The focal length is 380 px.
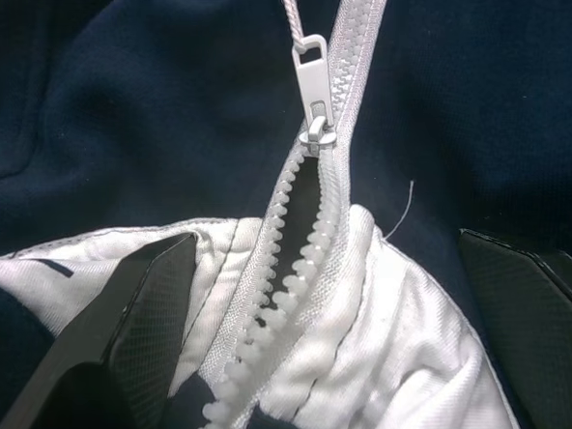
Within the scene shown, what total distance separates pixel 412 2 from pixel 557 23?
0.04m

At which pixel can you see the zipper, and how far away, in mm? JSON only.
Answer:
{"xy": [295, 236], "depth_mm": 93}

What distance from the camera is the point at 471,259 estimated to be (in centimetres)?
9.4

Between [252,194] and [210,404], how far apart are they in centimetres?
5.2

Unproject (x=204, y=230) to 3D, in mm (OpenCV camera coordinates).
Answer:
(-22, 4, 101)

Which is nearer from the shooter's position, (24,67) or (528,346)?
(528,346)

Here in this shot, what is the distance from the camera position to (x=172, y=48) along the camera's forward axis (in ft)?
0.34

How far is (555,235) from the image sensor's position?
0.09 m

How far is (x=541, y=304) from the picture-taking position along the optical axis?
0.235ft

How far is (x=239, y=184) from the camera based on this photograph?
105 mm

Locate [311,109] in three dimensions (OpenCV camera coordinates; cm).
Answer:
(0.7, -2.7, 9.9)

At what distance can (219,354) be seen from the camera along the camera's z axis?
86 mm

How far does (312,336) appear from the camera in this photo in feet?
0.27

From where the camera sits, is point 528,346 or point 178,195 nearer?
point 528,346

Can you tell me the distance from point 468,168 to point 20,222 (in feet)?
0.38

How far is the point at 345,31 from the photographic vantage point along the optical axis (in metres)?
0.10

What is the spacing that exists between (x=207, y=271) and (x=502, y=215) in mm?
76
